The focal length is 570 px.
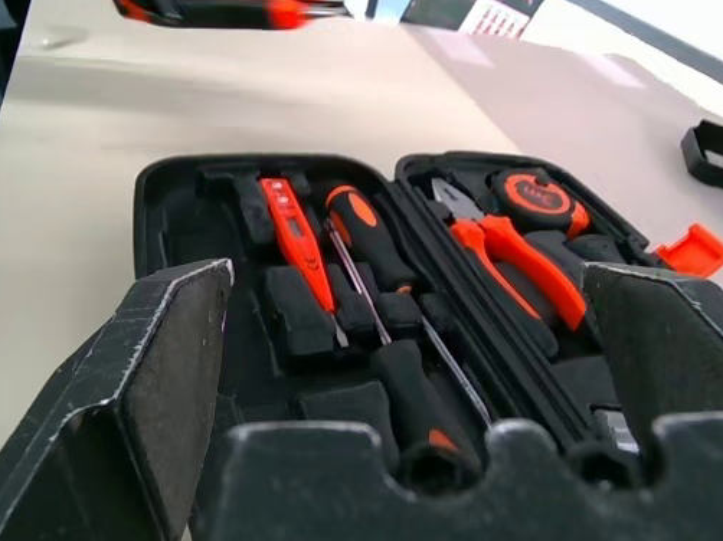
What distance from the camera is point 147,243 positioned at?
254 millimetres

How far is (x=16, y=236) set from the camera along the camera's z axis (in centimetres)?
27.5

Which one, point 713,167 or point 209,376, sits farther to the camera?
point 713,167

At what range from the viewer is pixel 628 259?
1.098 feet

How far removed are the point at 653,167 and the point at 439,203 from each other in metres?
0.310

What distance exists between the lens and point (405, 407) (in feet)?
0.703

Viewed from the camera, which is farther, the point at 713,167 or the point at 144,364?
the point at 713,167

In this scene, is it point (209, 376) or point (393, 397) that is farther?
point (393, 397)

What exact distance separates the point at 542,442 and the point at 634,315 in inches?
1.71

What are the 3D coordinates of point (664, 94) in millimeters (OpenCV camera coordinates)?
(401, -233, 735)

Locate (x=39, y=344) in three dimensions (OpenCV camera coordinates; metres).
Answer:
(-0.130, 0.030, 0.232)

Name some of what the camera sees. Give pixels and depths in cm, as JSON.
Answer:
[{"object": "slim orange tester pen", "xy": [295, 245], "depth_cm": 27.9}]

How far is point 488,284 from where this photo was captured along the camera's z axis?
27.7 centimetres

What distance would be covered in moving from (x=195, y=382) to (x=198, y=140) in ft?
1.061

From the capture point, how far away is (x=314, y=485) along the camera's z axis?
4.6 centimetres

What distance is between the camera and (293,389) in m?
0.225

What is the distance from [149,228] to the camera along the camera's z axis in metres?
0.264

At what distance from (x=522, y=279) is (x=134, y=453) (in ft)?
0.869
